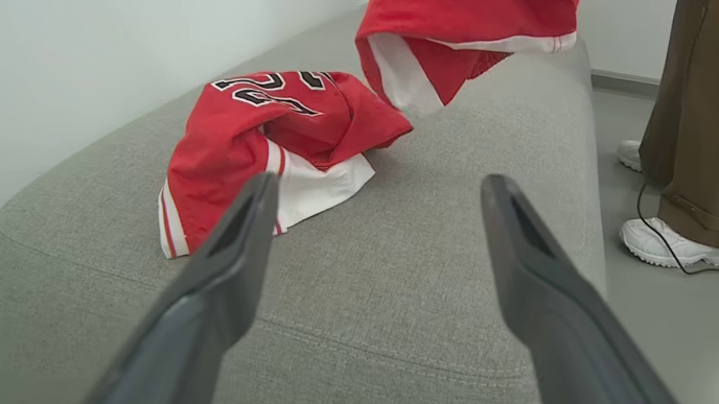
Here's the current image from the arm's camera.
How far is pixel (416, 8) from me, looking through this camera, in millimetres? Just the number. 297
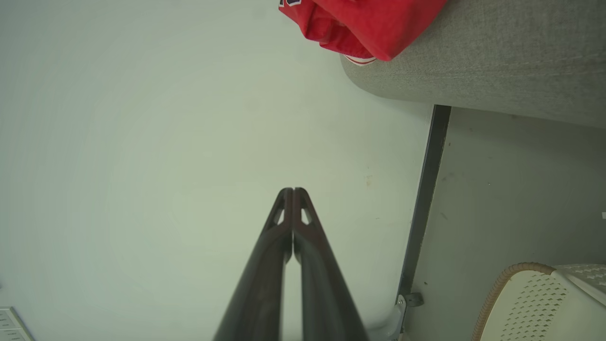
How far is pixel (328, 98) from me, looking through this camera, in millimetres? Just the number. 523
